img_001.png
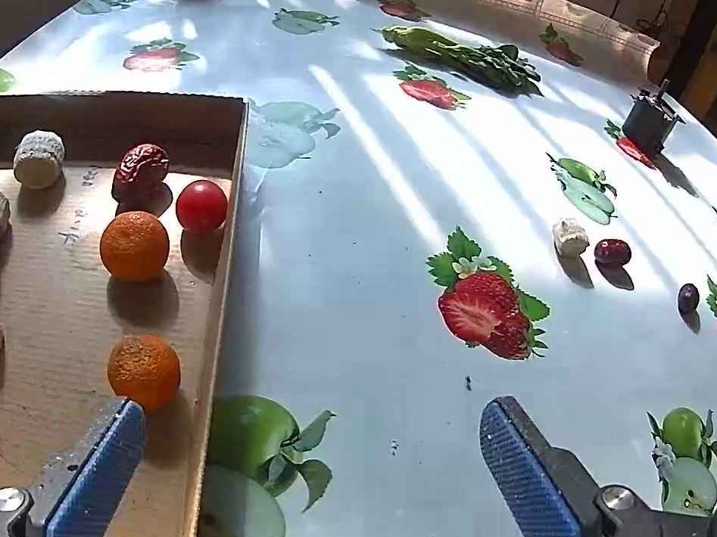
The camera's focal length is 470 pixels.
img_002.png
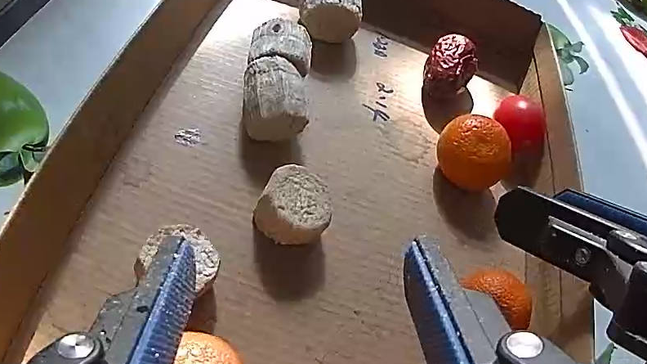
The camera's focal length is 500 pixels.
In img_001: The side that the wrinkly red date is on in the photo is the left.
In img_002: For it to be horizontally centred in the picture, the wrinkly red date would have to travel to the left.
